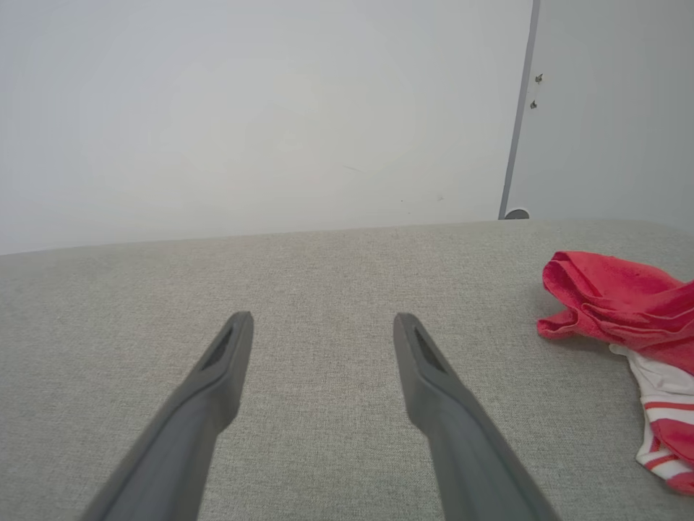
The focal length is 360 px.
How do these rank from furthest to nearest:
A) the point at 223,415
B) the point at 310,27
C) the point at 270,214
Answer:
the point at 270,214 → the point at 310,27 → the point at 223,415

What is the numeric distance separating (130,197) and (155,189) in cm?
5.5

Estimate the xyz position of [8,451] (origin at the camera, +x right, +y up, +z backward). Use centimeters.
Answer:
(-23.0, -13.1, -21.8)

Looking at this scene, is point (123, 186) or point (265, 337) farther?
point (123, 186)

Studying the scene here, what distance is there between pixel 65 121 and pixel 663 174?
0.983 meters

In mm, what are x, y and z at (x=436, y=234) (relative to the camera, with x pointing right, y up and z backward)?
(100, 30, -411)

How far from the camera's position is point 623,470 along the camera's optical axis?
0.192 metres

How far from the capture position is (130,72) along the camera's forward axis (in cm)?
51.9

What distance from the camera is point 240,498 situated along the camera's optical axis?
0.192 metres

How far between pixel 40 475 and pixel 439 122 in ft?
1.965

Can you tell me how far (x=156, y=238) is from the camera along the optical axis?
682 millimetres

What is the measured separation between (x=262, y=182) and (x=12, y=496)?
51.2 centimetres

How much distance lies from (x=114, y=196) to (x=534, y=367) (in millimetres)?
708

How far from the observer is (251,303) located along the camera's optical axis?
1.055 ft

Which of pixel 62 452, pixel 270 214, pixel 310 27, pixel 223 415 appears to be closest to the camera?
pixel 223 415

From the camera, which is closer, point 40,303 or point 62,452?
point 62,452

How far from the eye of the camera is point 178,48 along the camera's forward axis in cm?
50.2

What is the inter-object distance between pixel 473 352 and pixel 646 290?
117mm

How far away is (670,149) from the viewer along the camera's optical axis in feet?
1.842

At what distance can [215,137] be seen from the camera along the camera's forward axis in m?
0.575

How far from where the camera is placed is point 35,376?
0.268 metres

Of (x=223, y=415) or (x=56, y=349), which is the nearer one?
(x=223, y=415)

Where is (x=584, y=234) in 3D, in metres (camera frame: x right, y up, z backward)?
(0.253, 0.028, -0.397)
